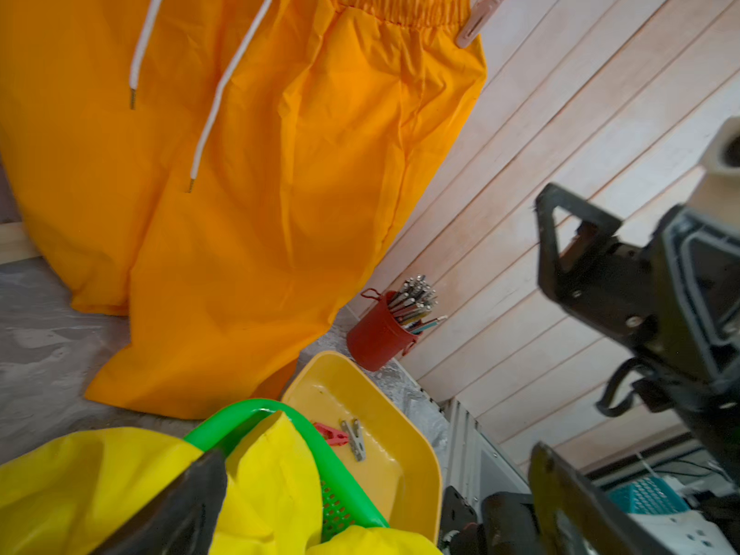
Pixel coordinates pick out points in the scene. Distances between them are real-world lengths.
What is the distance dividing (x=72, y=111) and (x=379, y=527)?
446 millimetres

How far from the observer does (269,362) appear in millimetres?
388

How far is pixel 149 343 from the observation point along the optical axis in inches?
12.54

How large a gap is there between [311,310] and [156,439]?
21.4 cm

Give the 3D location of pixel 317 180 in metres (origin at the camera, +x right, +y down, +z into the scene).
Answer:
(-0.057, -0.099, 0.342)

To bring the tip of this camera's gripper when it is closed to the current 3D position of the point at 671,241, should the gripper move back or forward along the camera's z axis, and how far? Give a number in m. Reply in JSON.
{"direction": "forward", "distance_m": 0.036}

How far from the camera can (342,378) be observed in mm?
465

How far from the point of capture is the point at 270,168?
33.3cm

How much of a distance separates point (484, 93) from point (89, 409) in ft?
2.19

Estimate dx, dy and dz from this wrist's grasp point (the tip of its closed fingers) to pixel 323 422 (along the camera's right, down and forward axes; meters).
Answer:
(-0.067, 0.142, 0.347)

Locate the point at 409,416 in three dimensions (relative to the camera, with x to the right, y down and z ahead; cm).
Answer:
(7.3, 24.3, 57.4)

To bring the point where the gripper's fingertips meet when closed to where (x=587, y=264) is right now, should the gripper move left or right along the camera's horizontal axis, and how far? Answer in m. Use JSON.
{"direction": "right", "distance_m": 0.153}

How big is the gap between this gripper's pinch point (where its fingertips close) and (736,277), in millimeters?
180

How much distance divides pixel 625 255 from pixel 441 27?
9.26 inches

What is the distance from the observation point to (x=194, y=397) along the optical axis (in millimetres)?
331

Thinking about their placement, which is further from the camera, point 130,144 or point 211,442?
point 130,144

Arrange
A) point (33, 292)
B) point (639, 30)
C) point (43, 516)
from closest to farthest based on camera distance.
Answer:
point (43, 516), point (33, 292), point (639, 30)

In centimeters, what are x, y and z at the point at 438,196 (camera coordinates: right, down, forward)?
(13.6, -14.8, 61.5)

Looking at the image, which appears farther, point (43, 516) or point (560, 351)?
point (560, 351)

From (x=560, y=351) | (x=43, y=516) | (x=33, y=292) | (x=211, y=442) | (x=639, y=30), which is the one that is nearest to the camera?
(x=43, y=516)

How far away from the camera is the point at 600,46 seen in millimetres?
484

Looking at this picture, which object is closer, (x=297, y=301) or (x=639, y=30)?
(x=297, y=301)

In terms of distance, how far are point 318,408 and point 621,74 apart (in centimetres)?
66.9

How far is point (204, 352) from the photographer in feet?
1.19

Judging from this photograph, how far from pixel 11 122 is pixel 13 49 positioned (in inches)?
1.97

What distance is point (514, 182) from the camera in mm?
568

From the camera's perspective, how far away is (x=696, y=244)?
13.4 centimetres
